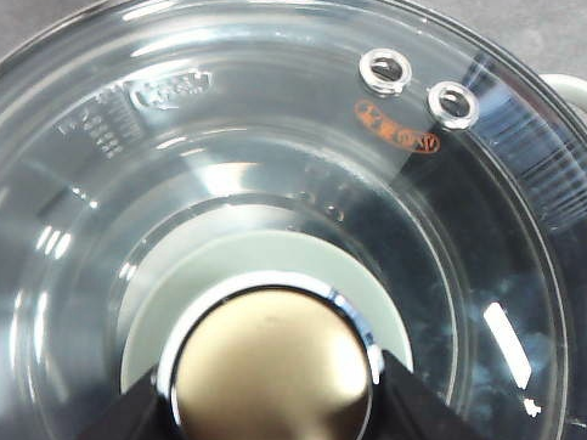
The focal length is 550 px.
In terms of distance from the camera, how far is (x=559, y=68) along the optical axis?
1.113 feet

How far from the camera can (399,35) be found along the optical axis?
0.178 m

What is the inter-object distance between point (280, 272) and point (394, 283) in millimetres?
110

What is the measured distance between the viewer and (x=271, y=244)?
0.134 meters

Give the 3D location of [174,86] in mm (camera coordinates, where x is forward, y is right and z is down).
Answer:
(188, -40, -45)

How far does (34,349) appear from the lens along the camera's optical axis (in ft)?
0.686

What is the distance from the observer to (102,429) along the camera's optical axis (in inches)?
3.62

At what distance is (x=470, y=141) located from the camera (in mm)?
183

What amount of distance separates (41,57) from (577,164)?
0.170m

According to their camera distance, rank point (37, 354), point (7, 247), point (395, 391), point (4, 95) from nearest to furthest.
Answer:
point (395, 391)
point (4, 95)
point (7, 247)
point (37, 354)

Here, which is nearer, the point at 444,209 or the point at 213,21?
the point at 213,21

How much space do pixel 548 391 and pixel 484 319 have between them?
0.031 m

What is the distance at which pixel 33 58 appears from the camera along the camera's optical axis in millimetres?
169

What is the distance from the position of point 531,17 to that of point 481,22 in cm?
3.1

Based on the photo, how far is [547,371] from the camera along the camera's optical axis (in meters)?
0.188

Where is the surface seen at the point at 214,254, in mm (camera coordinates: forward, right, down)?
(133, -19, 8)

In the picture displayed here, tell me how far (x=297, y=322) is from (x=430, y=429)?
0.032 m

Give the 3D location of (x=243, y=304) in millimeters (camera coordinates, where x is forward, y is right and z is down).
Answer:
(110, -10, 17)

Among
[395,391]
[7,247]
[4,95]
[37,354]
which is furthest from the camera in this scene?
[37,354]

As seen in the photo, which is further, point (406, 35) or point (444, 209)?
point (444, 209)

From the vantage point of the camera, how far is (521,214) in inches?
7.36

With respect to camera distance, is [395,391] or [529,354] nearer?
[395,391]

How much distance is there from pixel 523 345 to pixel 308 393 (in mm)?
118
